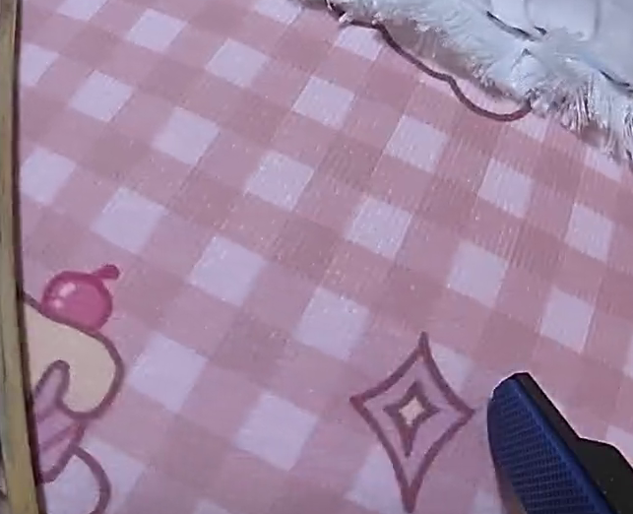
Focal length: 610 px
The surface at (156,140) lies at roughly 13.3 cm from the camera.
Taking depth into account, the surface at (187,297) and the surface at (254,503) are 4.3 cm apart.
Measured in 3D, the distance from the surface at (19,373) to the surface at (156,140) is 6.0 cm.
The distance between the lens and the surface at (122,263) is 12.1 cm.
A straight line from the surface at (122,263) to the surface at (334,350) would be 4.7 cm long.
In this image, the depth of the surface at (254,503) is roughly 10.7 cm.
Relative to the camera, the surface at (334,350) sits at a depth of 12.1 cm.
